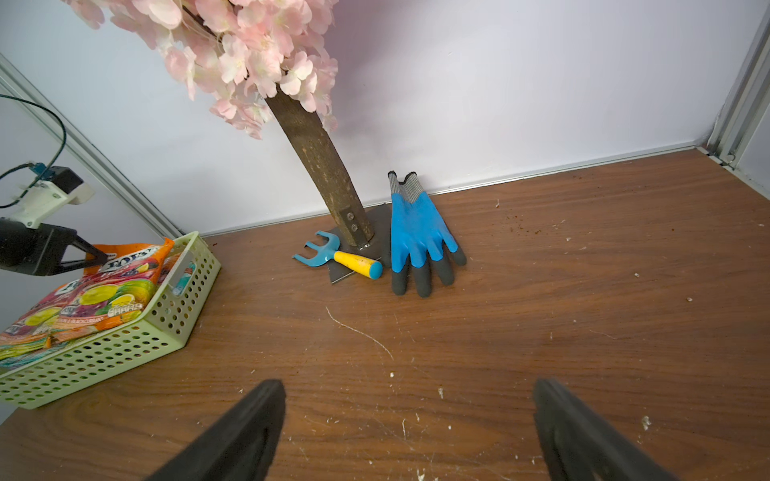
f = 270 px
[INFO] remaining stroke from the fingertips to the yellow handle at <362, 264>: 0.288 m
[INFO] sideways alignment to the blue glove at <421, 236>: right: 0.035 m
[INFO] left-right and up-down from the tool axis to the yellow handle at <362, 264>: left: 0.055 m; down: 0.123 m
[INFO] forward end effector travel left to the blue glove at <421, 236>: 0.315 m
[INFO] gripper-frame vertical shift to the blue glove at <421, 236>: down: 0.091 m
